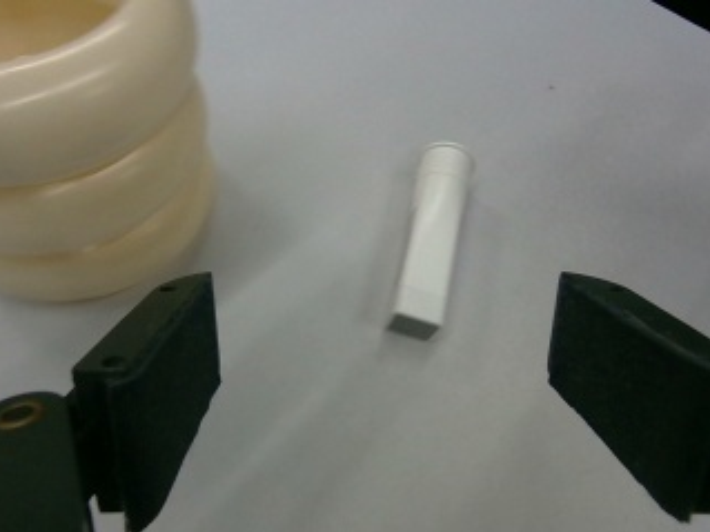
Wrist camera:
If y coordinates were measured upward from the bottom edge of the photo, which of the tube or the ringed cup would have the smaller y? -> the tube
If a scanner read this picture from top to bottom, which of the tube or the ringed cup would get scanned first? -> the ringed cup
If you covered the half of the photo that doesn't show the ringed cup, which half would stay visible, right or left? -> left
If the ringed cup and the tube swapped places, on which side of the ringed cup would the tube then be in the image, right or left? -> left
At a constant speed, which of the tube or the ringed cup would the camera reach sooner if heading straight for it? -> the ringed cup
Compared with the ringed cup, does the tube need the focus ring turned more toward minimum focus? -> no
